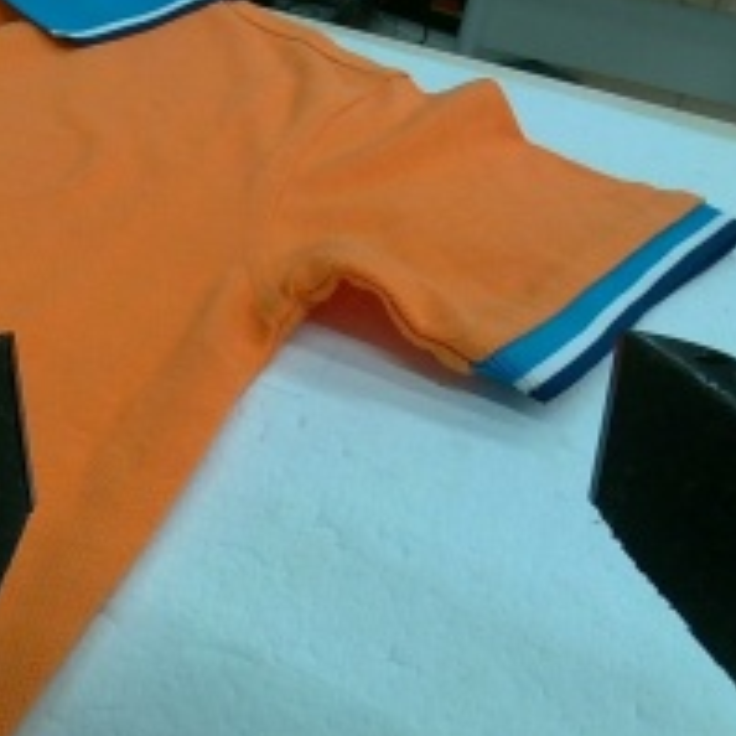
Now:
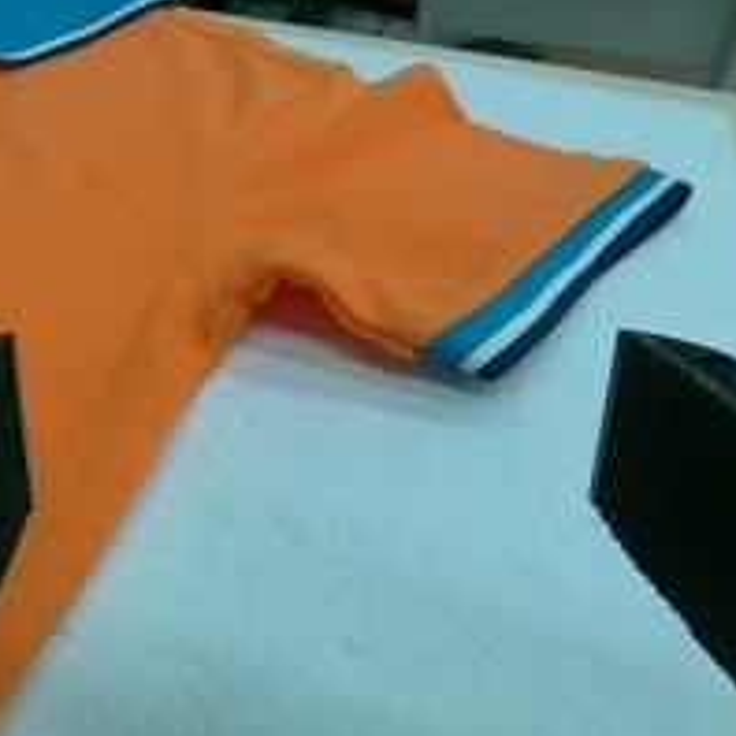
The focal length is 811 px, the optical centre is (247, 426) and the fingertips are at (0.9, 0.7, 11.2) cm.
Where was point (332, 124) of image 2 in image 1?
[392, 131]
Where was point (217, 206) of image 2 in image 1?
[275, 202]
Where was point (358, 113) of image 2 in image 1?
[418, 122]
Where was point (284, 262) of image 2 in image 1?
[346, 264]
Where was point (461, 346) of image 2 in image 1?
[516, 365]
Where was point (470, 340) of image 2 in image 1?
[525, 359]
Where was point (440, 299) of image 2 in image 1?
[497, 315]
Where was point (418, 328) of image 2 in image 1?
[475, 343]
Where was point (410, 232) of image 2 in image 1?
[467, 246]
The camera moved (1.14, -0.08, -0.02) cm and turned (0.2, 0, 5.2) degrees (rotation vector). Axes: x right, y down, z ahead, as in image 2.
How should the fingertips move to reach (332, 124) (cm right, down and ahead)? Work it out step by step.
Same point in image 1: (392, 131)
Lens distortion: small
Without the rotation = (392, 131) rotated by (-0.2, 0, -5.2) degrees = (365, 122)
Shift in x = 365 - 332 = 33 px
Pixels from centre = 365 - 247 = 118 px
Depth = (focal length * move right - pixels from centre * move ahead) / shift = (811 * 1.14 - 118 * (-0.02)) / 33 = (924.54 - (-2.36)) / 33 = 926.9 / 33 = 28.1 cm
Right of the camera = (x - centre x) * depth / focal length = (332 - 247) * 28.1 / 811 = 2.9 cm
Down from the camera = (y - centre y) * depth / focal length = (124 - 426) * 28.1 / 811 = -10.5 cm
From the fingertips = (right, down, depth) - fingertips = (2.9, -10.5, 28.1) - (0.9, 0.7, 11.2) = (2.0, -11.2, 16.9) cm
Between the fingers? no
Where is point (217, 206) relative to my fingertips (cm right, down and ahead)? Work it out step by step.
Same point in image 1: (275, 202)
Lens distortion: small
Without the rotation = (275, 202) rotated by (-0.2, 0, -5.2) degrees = (255, 203)
Shift in x = 255 - 217 = 38 px
Pixels from centre = 255 - 247 = 8 px
Depth = (focal length * move right - pixels from centre * move ahead) / shift = (811 * 1.14 - 8 * (-0.02)) / 38 = (924.54 - (-0.16)) / 38 = 924.7 / 38 = 24.3 cm
Right of the camera = (x - centre x) * depth / focal length = (217 - 247) * 24.3 / 811 = -0.9 cm
Down from the camera = (y - centre y) * depth / focal length = (206 - 426) * 24.3 / 811 = -6.6 cm
From the fingertips = (right, down, depth) - fingertips = (-0.9, -6.6, 24.3) - (0.9, 0.7, 11.2) = (-1.8, -7.3, 13.1) cm
Between the fingers? no
